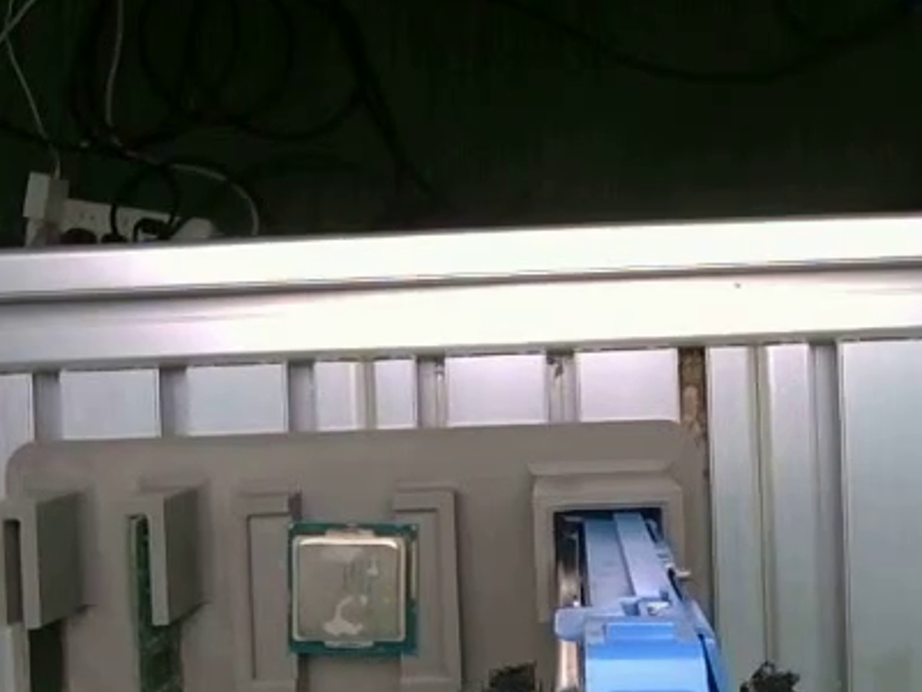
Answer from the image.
Q1. If someone meant to list the disk and the processor chip @ (351,589) from left to right but mistakenly went right to left, which would they name first, the processor chip @ (351,589) or the disk?
(A) the disk (B) the processor chip
A1. (A)

Q2. At a constant speed, which of the disk or the processor chip @ (351,589) would the camera reach later if heading straight for it?
(A) the processor chip (B) the disk
A2. (A)

Q3. If this photo were rotated 360 degrees, which side would the disk be on, left or right?
(A) right (B) left
A3. (A)

Q4. Pulled directly away from the camera, would the processor chip @ (351,589) lead the way ahead of the disk?
(A) yes (B) no
A4. (A)

